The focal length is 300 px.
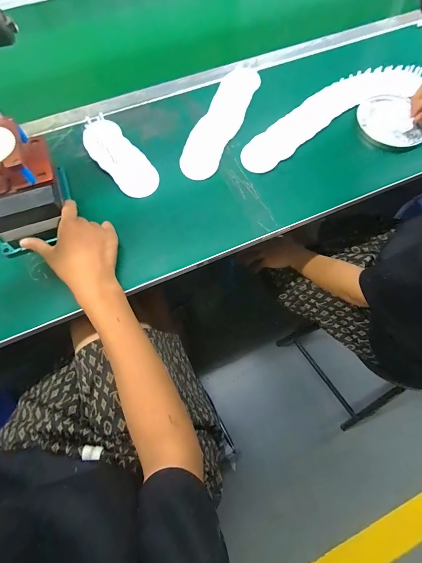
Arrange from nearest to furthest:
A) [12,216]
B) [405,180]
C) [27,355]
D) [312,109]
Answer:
[12,216]
[405,180]
[312,109]
[27,355]

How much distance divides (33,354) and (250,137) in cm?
59.4

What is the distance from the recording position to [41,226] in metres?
0.437

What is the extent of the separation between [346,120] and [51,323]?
0.595 meters

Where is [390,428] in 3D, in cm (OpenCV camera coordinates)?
(76.2, 62.6, 123.1)

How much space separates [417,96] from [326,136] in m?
0.157

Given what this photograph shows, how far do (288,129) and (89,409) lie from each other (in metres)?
0.575

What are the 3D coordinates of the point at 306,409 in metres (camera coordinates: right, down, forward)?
(0.349, 0.465, 1.064)

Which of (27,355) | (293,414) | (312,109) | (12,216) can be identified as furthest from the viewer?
(293,414)

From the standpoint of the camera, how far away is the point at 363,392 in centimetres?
111.4

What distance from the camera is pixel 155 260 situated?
1.473 feet

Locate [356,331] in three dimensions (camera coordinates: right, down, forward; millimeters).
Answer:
(303, 104, 611)

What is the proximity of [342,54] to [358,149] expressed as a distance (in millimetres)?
257

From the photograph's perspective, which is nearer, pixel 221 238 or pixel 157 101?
pixel 221 238

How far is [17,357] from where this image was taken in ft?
2.000

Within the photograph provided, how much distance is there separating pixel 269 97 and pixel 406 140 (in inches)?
10.16

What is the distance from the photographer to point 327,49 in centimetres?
63.7

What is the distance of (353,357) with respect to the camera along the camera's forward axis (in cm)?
117.9

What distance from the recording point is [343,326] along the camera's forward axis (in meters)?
0.625

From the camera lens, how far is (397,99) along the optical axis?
0.558 m

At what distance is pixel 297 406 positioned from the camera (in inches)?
42.47

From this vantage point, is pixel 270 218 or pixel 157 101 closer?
pixel 270 218

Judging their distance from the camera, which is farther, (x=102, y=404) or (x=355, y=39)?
(x=355, y=39)
